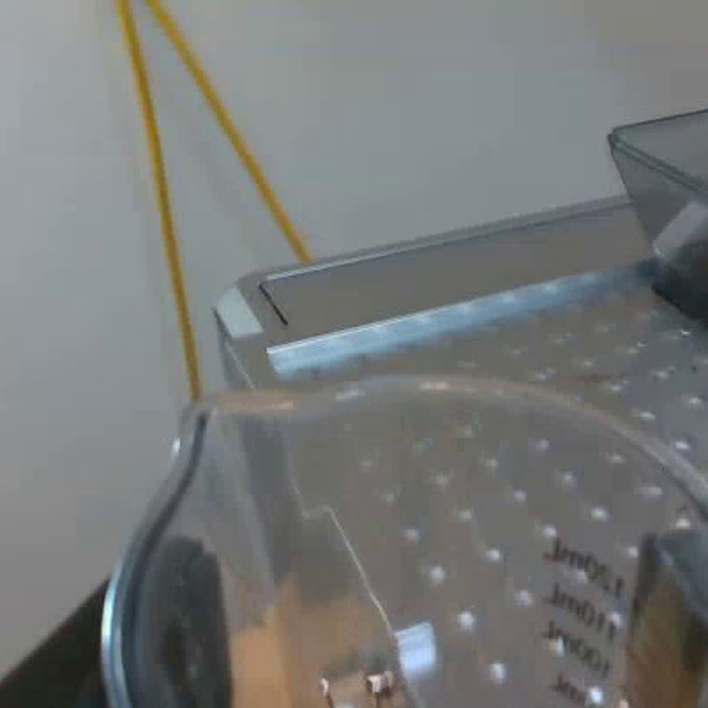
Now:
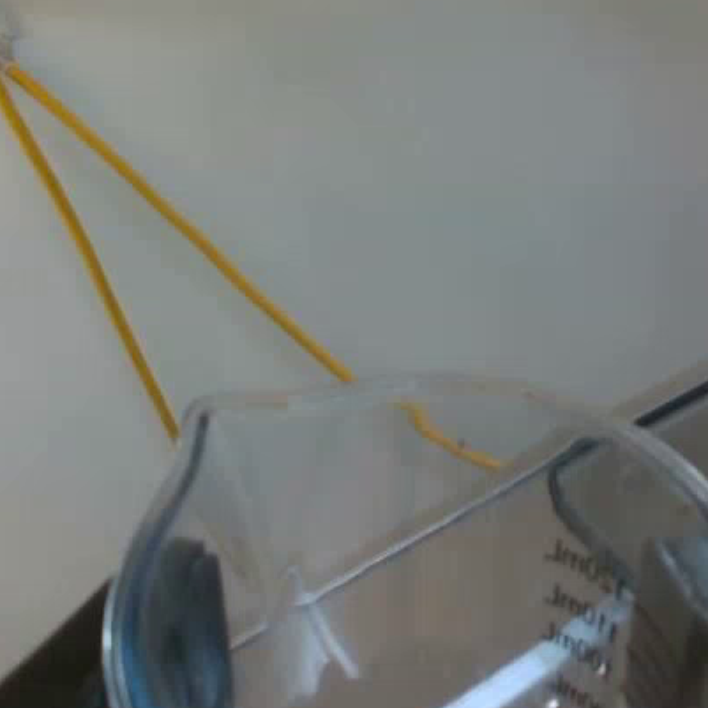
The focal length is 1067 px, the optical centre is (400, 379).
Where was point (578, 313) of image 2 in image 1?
hidden
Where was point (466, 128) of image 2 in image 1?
[495, 132]
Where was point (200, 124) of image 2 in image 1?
[273, 71]
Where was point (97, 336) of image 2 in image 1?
[144, 235]
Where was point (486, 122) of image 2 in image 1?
[512, 132]
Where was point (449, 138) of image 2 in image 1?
[479, 138]
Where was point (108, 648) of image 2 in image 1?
on the gripper
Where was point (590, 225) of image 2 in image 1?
hidden
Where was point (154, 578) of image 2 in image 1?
on the gripper
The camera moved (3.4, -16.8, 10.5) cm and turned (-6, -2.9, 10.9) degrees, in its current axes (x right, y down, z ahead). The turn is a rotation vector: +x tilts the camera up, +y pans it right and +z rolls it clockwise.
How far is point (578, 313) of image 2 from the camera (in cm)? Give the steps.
In image 1: hidden, so can't triangulate
Estimated depth ~ 113.9 cm
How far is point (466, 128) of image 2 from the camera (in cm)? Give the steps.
In image 1: (495, 132)
Lens distortion: small
Without the rotation = (495, 132) rotated by (6, 2.9, -10.9) degrees = (492, -9)
Disparity in y = -9 - 128 = -137 px
Pixels from centre = -9 - 379 = -388 px
Depth = (focal length * move down - pixels from centre * move ahead) / disparity = (1067 * (-16.8) - (-388) * 10.5) / (-137) = (-17925.6 - (-4074)) / (-137) = -13851.6 / (-137) = 101.1 cm
